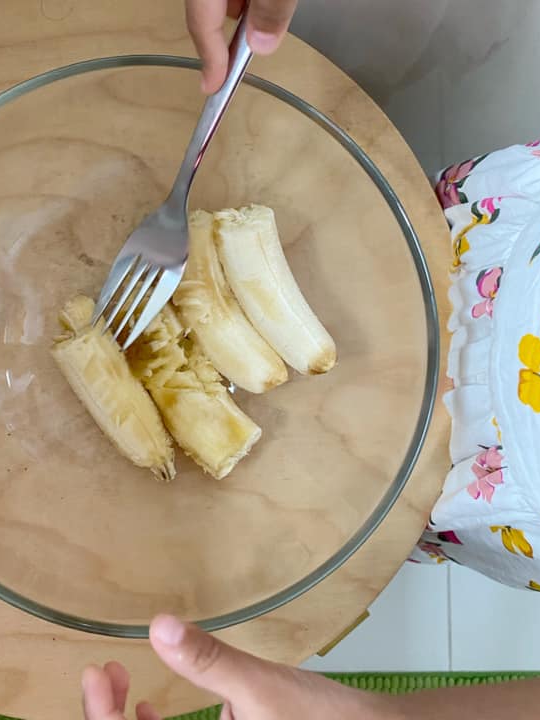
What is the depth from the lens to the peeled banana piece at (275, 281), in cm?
47.1
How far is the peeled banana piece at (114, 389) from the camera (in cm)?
46.0
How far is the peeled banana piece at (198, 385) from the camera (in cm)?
47.3
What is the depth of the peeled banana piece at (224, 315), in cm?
47.3
